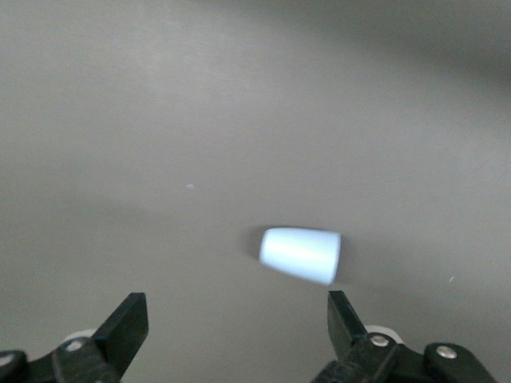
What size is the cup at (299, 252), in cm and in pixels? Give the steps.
Actual span: about 11.4 cm
Edges: (260, 244), (338, 260)
Span in pixels = sqrt((338 - 260)^2 + (260 - 244)^2) = 80 px
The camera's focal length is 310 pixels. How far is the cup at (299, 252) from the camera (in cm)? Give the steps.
Distance from the camera = focal length * actual span / span in pixels = 310 * 11.4 / 80 = 44.2 cm
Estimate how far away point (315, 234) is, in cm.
47.3
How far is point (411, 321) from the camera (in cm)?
50.5
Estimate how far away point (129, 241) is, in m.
0.535
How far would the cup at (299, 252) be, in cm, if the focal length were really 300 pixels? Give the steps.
Distance from the camera = focal length * actual span / span in pixels = 300 * 11.4 / 80 = 42.8 cm
